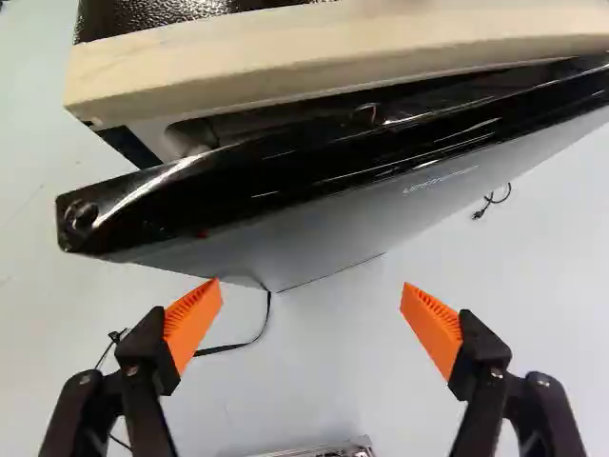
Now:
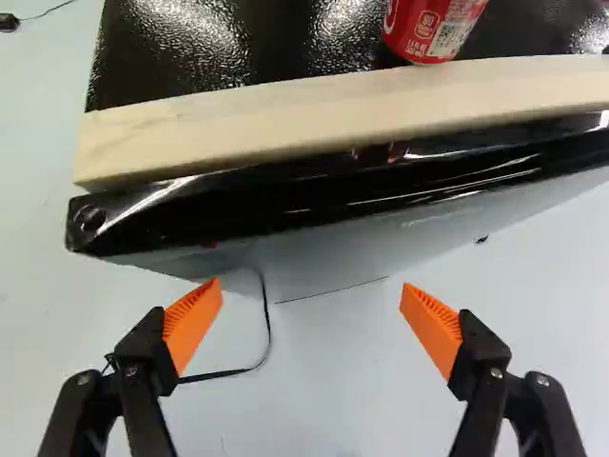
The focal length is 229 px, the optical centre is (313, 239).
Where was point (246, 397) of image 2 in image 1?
[246, 371]
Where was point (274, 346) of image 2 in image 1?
[272, 322]
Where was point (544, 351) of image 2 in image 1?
[538, 329]
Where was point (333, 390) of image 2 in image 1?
[330, 365]
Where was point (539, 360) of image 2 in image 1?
[532, 337]
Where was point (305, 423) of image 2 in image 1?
[304, 395]
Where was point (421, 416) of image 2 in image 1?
[415, 389]
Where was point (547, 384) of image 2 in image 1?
on the gripper
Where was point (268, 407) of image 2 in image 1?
[267, 380]
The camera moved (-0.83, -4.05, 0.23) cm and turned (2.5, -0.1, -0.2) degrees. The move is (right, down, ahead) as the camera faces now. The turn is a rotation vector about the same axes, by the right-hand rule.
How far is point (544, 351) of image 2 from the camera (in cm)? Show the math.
Same point in image 1: (538, 329)
Lens distortion: too large to triangulate
Depth ≈ 87.8 cm
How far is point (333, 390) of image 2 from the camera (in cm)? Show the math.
Same point in image 1: (330, 365)
Lens distortion: small
Without the rotation = (330, 365) rotated by (-2.5, 0.1, 0.2) degrees = (330, 378)
Shift in y = 378 - 390 = -12 px
Pixels from centre = 378 - 239 = 139 px
Depth = (focal length × move down - pixels from centre × move ahead) / shift = (229 × (-4.05) - 139 × 0.23) / (-12) = (-927.45 - 31.97) / (-12) = -959.42 / (-12) = 80.0 cm
